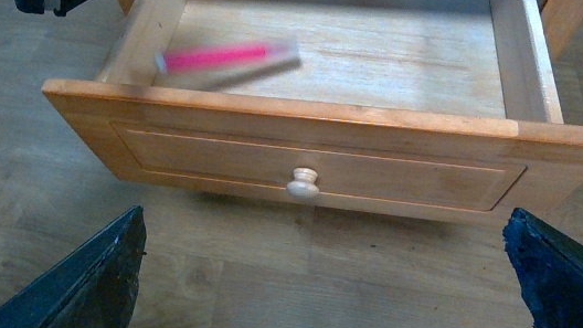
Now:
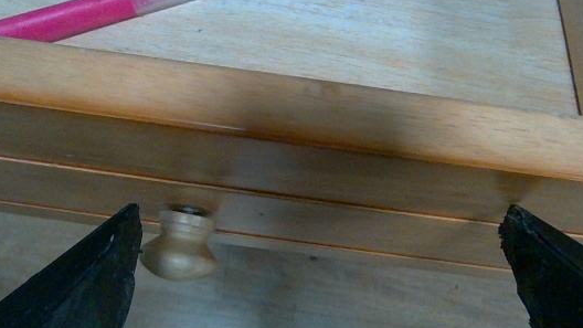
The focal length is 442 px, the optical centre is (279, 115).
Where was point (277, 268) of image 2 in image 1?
[346, 253]
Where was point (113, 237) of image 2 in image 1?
on the gripper
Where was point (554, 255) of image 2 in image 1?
on the gripper
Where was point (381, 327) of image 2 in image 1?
[426, 295]
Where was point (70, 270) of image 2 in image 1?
on the gripper
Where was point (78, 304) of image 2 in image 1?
on the gripper
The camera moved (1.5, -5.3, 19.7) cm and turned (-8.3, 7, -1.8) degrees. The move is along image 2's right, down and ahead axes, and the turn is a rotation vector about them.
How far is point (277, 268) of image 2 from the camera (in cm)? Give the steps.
Same point in image 1: (346, 253)
Lens distortion: small
Corrected for the turn = (346, 253) rotated by (8.3, -7, 1.8) degrees = (287, 185)
Parallax in y = 185 - 268 = -83 px
Pixels from centre = 185 - 115 = 70 px
Depth = (focal length * move down - pixels from centre * move ahead) / parallax = (442 * (-5.3) - 70 * 19.7) / (-83) = (-2342.6 - 1379) / (-83) = -3721.6 / (-83) = 44.8 cm
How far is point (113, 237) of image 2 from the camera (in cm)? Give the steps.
Same point in image 1: it moves with the camera, so can't triangulate
Estimated depth ≈ 8.2 cm
